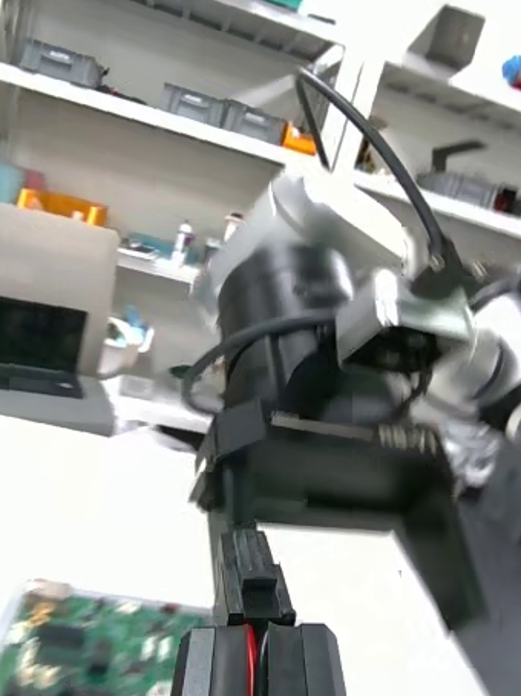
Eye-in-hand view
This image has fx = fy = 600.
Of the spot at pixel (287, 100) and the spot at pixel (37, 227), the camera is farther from the spot at pixel (287, 100).
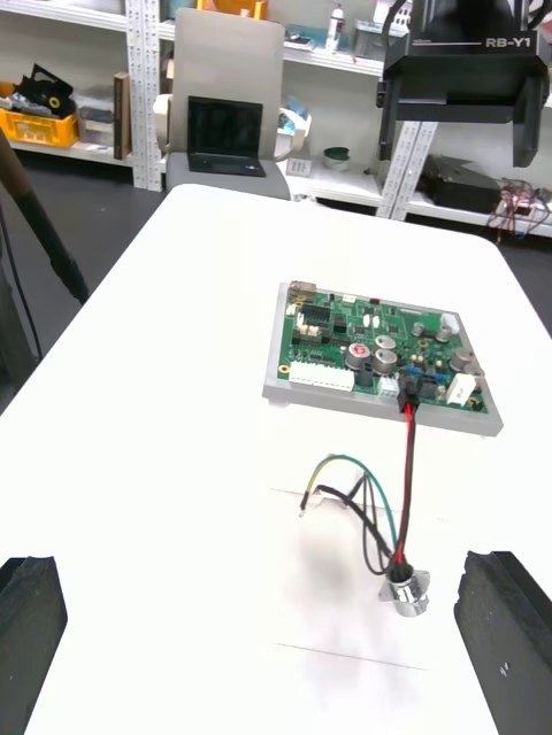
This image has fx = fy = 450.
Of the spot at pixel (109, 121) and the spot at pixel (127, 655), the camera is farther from the spot at pixel (109, 121).
